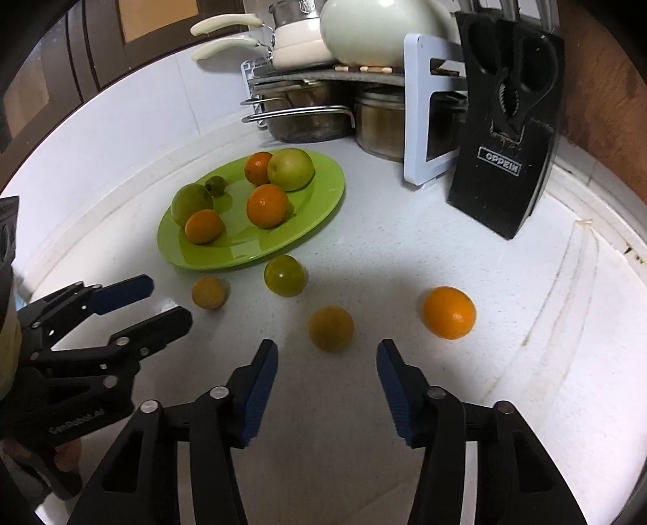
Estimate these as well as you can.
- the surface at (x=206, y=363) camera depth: 156 mm
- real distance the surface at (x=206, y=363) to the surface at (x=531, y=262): 287 mm
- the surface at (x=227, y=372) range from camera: 151 mm
